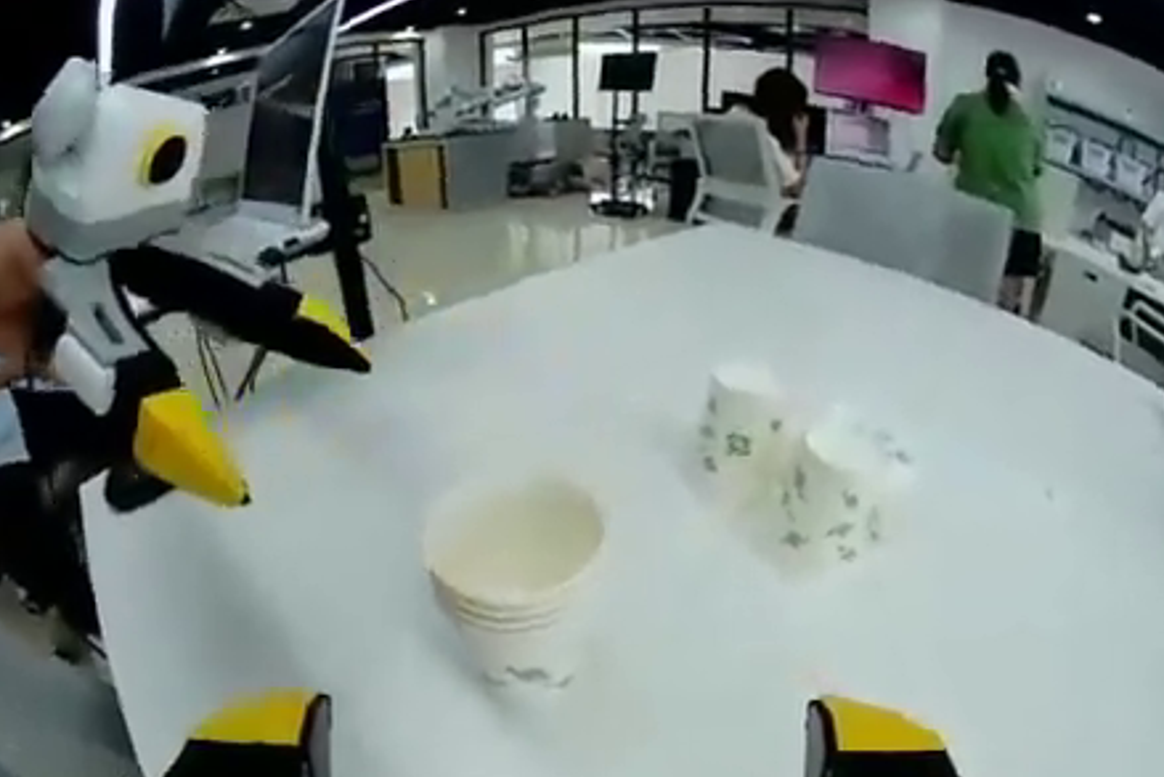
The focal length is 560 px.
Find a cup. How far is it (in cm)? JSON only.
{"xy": [513, 547], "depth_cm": 22.6}
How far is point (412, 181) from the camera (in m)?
4.454
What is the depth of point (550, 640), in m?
0.210
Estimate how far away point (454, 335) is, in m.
0.625
